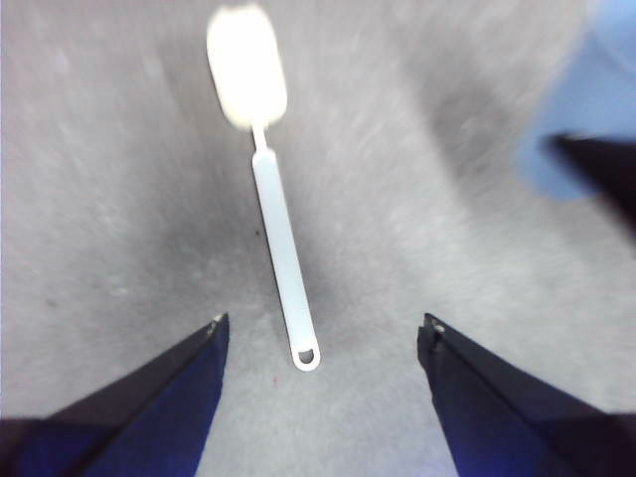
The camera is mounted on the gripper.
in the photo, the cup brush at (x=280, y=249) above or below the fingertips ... Above.
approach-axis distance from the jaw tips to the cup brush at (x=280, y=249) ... 19.0 centimeters.
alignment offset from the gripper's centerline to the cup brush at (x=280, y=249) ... 3.3 centimeters to the left, 5.1 centimeters down.
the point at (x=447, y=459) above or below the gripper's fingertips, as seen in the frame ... Below.
